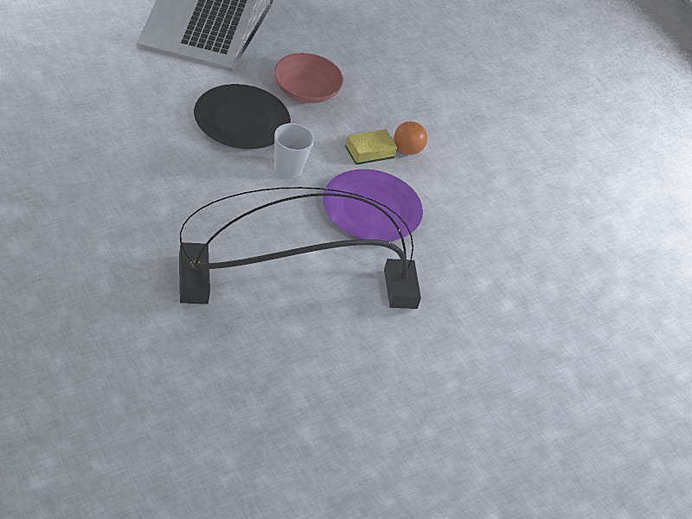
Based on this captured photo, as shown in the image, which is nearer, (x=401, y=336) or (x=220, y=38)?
(x=401, y=336)

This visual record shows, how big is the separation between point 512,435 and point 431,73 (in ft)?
3.535

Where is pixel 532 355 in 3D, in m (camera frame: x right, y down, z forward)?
(0.378, 0.196, 2.928)

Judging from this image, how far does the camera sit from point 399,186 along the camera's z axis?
3183 mm

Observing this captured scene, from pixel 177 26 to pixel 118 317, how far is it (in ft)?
3.010

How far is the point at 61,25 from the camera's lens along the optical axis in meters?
3.381

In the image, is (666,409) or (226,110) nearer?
(666,409)

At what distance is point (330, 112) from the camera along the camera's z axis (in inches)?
131.30

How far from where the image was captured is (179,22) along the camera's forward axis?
3.447 metres

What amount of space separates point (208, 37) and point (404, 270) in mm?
860

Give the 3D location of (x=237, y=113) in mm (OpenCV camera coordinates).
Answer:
(-246, -330, 3270)

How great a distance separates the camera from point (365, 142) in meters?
3.232

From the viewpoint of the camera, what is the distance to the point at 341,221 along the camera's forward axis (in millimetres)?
3076

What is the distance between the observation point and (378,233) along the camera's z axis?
10.103 ft

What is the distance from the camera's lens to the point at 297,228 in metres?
3.059

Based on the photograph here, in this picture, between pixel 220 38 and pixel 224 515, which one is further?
pixel 220 38

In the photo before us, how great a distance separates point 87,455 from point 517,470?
800 mm

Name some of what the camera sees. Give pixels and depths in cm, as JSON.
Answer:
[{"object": "bowl", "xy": [308, 77], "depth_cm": 340.1}, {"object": "cup", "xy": [291, 149], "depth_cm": 308.3}]
